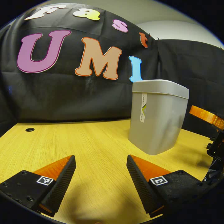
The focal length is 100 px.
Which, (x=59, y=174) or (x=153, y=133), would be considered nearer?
(x=59, y=174)

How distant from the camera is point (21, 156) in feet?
0.588

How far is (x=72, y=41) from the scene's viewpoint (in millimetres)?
389

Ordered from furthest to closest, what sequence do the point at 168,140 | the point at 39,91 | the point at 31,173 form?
the point at 39,91, the point at 168,140, the point at 31,173

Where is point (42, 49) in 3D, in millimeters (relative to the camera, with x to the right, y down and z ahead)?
(-339, -377, 316)

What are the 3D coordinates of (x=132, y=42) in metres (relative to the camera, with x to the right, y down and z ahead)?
(0.196, -0.682, 0.647)

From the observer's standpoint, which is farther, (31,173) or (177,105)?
(177,105)

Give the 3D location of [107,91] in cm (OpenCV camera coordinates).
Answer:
(-2.7, -15.3, 62.5)

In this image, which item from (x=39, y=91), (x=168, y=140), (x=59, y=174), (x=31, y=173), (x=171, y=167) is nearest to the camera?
(x=31, y=173)

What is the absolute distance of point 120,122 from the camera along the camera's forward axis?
70.2 centimetres

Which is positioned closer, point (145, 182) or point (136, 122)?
point (145, 182)

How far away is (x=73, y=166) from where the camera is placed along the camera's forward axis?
0.118 meters

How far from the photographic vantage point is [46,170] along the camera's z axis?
0.080m

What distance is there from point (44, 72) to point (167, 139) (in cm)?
64.1

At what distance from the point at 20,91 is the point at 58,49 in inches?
12.89

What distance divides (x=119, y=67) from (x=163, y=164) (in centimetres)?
67.3

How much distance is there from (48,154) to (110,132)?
32.4cm

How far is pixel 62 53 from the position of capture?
0.392m

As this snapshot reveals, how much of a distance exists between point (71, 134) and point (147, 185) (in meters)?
0.424

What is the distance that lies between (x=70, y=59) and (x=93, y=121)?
0.473m

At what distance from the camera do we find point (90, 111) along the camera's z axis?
0.607m

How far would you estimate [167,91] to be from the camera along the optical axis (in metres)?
0.253

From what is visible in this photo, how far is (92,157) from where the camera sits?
27.5cm
